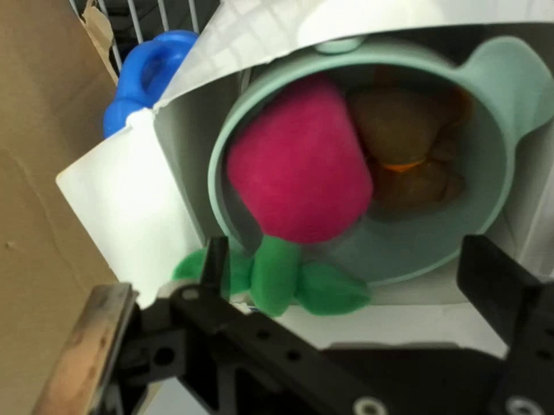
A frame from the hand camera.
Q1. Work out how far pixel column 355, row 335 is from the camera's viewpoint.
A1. 20.5cm.

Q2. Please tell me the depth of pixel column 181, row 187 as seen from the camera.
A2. 17.4cm.

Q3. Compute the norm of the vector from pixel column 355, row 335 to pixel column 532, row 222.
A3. 9.1cm.

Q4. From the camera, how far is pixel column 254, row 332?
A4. 9.0cm.

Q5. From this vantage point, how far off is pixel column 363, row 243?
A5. 20.7cm.

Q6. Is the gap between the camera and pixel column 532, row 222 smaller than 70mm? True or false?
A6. False.

